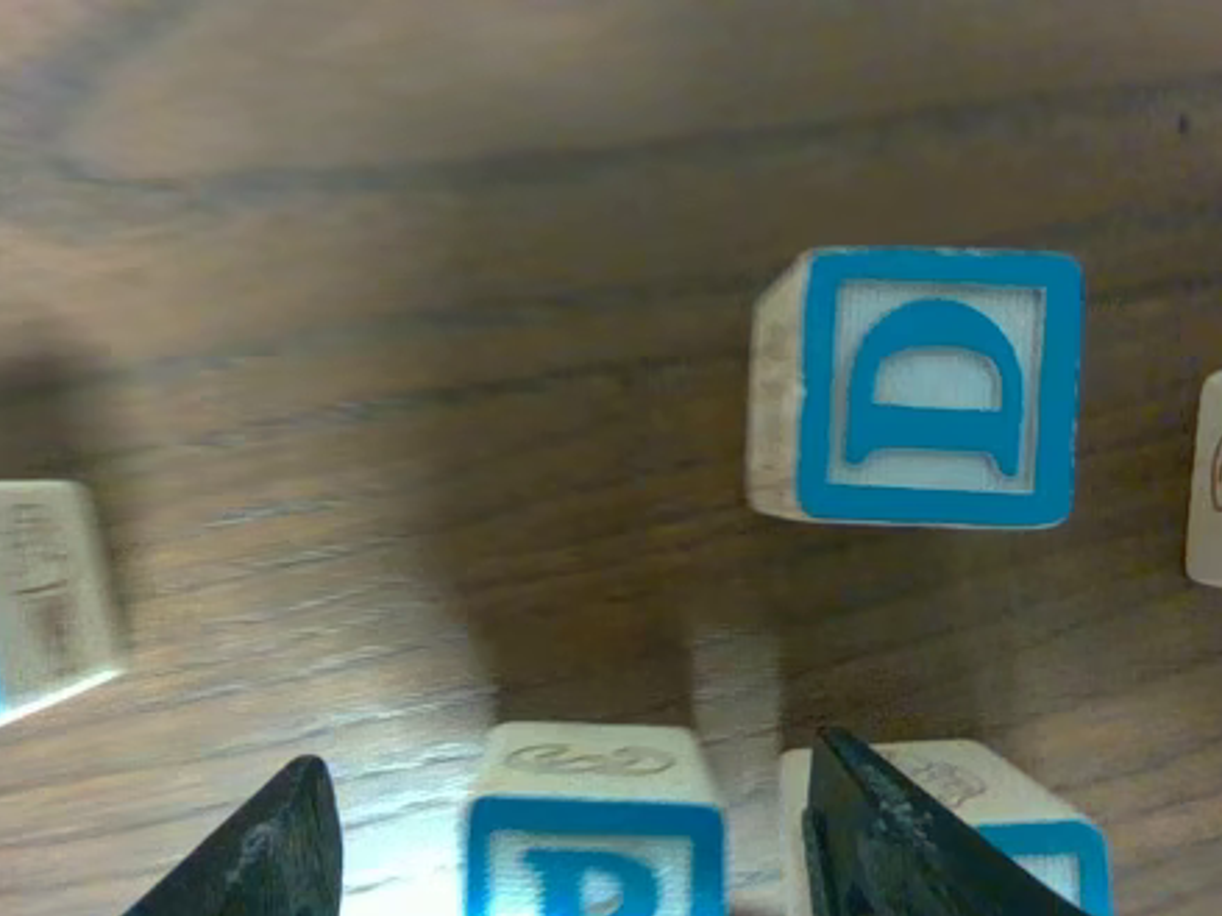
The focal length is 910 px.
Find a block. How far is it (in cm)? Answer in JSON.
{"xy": [919, 343], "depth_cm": 9.9}
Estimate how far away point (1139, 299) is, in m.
0.128
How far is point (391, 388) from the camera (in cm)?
13.3
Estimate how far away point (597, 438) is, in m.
0.132
